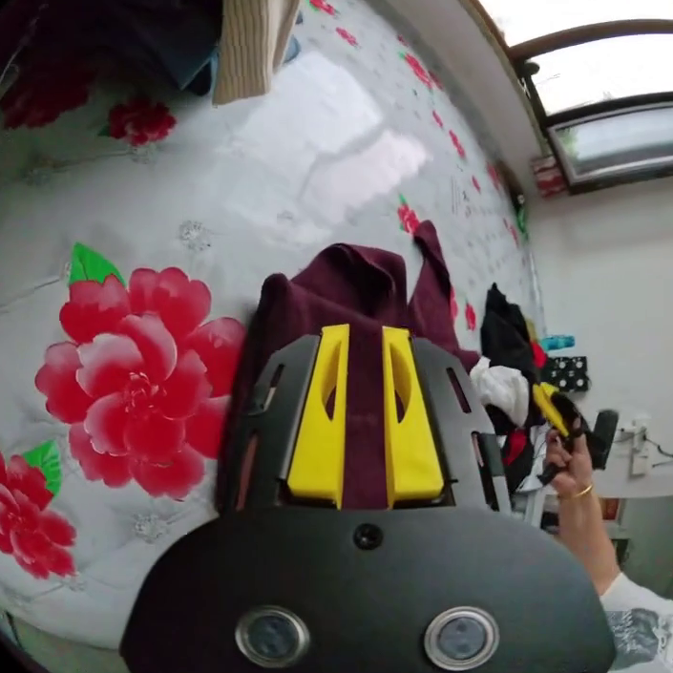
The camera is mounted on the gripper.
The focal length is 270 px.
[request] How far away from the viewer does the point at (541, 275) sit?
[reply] The point at (541, 275) sits about 162.7 centimetres away.
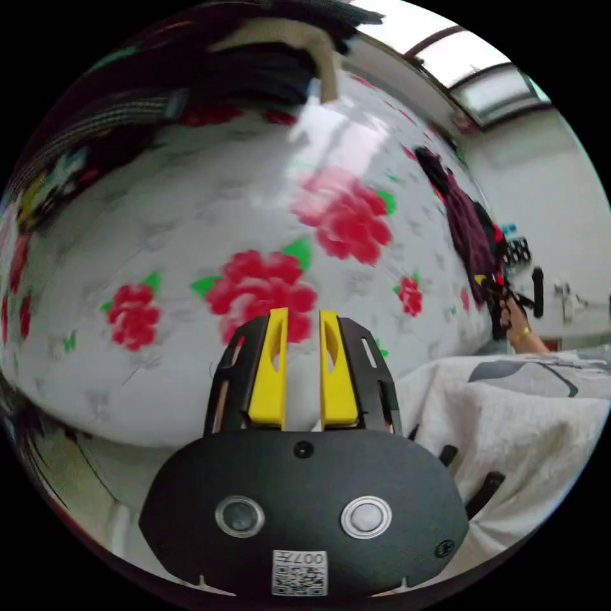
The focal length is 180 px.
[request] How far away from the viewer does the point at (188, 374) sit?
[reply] The point at (188, 374) sits about 20.0 centimetres away.
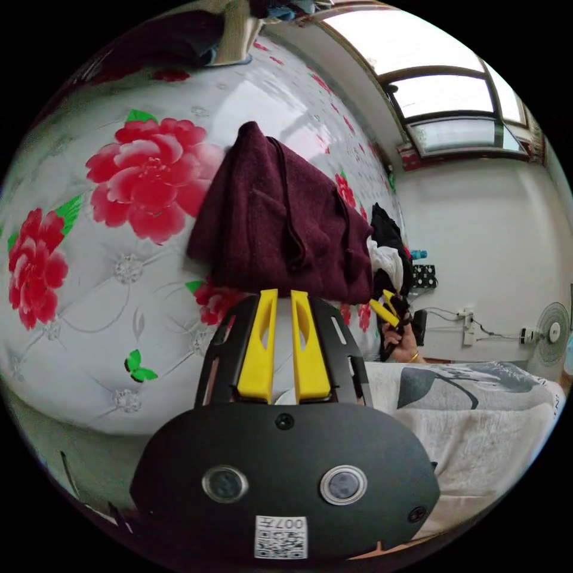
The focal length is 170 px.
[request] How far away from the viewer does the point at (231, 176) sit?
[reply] The point at (231, 176) sits about 20.5 centimetres away.
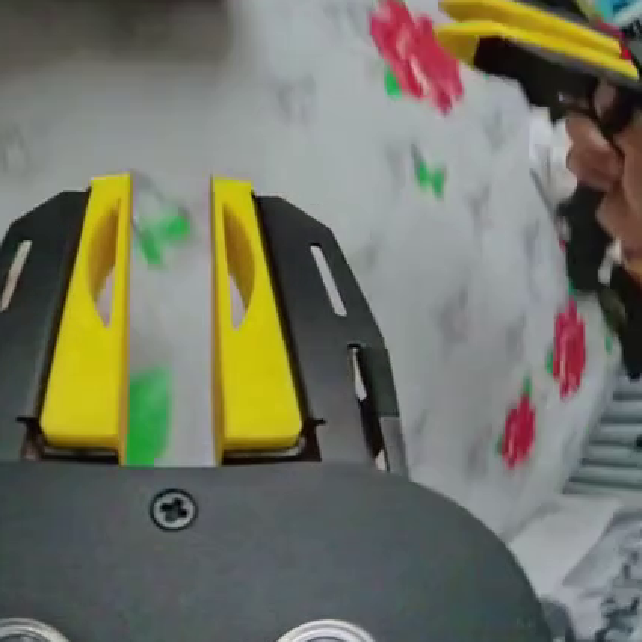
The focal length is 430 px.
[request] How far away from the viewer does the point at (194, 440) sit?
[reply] The point at (194, 440) sits about 26.9 centimetres away.
